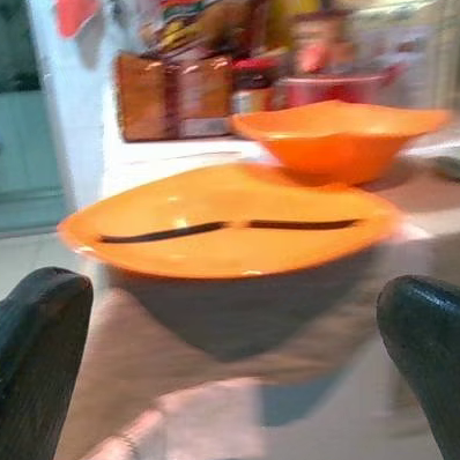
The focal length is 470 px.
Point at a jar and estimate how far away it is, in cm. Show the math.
Position in the image: (254, 74)
Endpoints: (235, 84), (272, 86)
Size in the image = sqrt((272 - 235)^2 + (86 - 84)^2) = 37 px
Actual size ≈ 5.2 cm
Depth = focal length * actual size / size in the image = 470 * 5.2 / 37 = 66.1 cm
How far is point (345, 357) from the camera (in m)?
0.344
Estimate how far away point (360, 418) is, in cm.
41.1
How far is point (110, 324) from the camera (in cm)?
29.7
